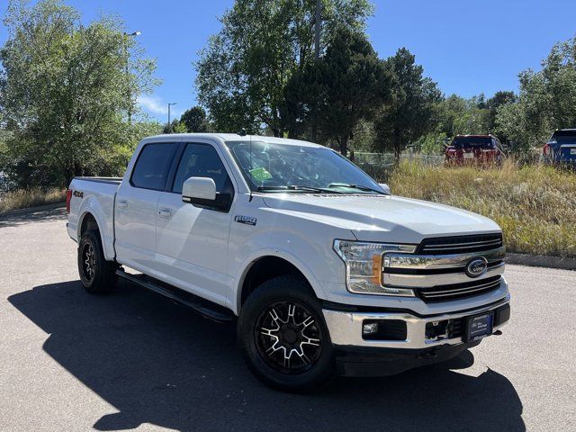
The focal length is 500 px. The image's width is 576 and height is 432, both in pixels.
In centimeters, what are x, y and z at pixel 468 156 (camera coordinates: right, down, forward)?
(554, -184, 1550)

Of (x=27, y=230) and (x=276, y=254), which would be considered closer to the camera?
(x=276, y=254)

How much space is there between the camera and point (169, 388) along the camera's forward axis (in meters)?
3.80

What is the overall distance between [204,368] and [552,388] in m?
2.74

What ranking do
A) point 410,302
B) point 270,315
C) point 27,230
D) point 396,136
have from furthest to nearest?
1. point 396,136
2. point 27,230
3. point 270,315
4. point 410,302

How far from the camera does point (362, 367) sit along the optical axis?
326 centimetres

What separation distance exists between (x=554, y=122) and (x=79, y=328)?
24072 mm

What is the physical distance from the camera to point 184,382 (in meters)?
3.90

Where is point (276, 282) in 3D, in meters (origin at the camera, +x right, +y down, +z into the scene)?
(-0.08, 0.49, 3.70)

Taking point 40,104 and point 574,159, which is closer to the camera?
point 574,159

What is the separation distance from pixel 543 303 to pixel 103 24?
18.3 meters

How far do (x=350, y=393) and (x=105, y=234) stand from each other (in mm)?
3689

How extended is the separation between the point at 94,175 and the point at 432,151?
17.6m

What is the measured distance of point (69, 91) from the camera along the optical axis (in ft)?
56.9

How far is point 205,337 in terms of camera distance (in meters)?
4.96

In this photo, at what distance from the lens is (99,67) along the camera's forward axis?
18.0m

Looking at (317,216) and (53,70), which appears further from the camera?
(53,70)

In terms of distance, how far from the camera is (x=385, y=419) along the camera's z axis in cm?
337

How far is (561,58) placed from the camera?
2431 centimetres

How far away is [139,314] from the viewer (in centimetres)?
567

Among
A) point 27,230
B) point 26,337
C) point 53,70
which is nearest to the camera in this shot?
point 26,337

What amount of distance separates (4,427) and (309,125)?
2254 centimetres

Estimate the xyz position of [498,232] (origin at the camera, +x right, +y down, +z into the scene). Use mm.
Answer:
(1574, 125, 3781)
